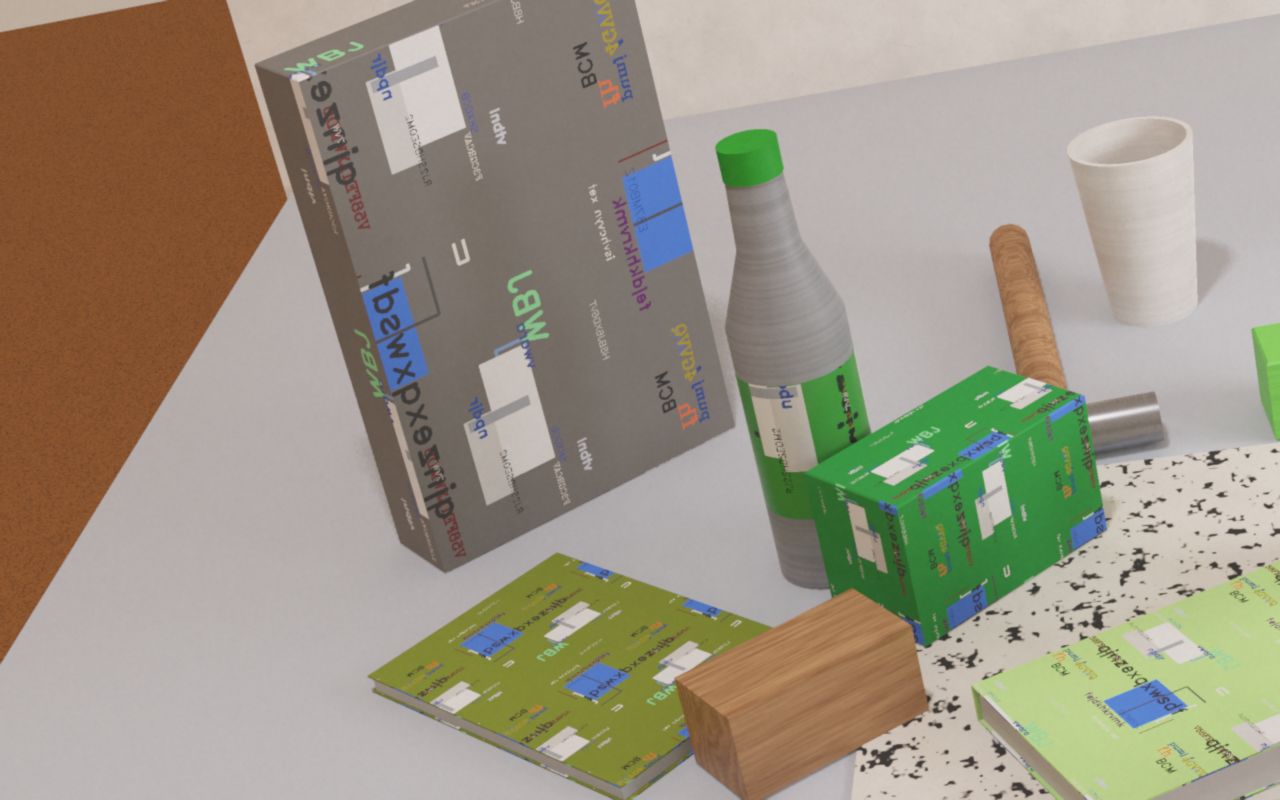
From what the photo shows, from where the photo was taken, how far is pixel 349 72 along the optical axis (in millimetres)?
1284

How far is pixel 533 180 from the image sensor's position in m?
1.36

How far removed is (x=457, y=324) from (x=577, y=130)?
0.12 m

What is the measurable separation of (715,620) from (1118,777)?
267 millimetres

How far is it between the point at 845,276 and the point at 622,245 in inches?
10.65

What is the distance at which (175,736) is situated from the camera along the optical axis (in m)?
1.30

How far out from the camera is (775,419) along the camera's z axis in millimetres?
1248

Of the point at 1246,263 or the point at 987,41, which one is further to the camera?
the point at 987,41

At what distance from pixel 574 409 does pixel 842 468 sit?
0.23m

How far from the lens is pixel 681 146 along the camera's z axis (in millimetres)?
1911

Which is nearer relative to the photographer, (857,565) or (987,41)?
(857,565)

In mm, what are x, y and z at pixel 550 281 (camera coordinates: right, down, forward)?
(-48, -64, 1380)

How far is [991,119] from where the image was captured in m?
1.82

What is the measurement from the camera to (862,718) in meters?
1.15

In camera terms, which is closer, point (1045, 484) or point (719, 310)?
point (1045, 484)

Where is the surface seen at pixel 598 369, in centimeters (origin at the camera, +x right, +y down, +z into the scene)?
(-2.3, -1.7, 141.1)

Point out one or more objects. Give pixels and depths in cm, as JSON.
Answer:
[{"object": "block", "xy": [802, 694], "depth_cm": 113.0}, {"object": "cup", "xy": [1140, 215], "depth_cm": 143.0}]

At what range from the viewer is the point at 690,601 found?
4.224 feet
